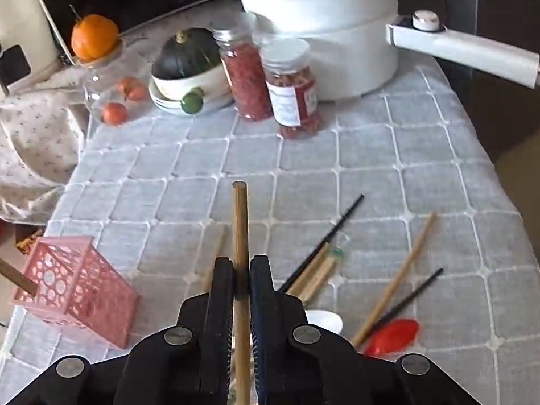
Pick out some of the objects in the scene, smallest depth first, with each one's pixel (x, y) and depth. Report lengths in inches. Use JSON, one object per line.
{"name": "red spoon", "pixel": [397, 334], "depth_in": 9.8}
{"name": "pink plastic basket", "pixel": [78, 287], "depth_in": 10.2}
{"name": "glass jar", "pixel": [291, 82], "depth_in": 15.4}
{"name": "glass jar", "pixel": [240, 57], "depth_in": 16.7}
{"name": "orange pumpkin", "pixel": [93, 36], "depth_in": 18.9}
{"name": "dark green pumpkin", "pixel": [193, 52], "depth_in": 19.7}

